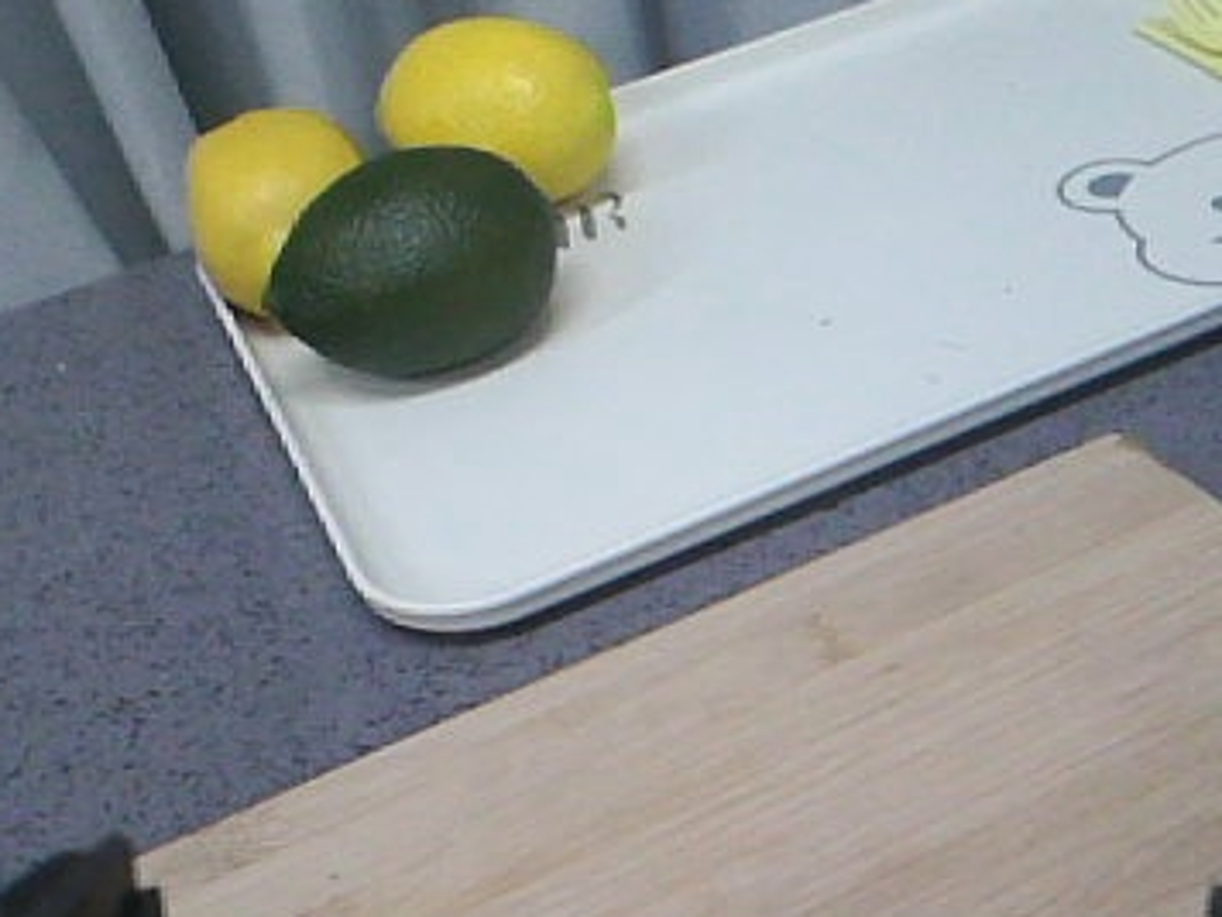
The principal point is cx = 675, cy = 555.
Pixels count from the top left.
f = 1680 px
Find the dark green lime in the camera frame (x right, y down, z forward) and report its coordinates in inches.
[-2.9, -3.1, 18.5]
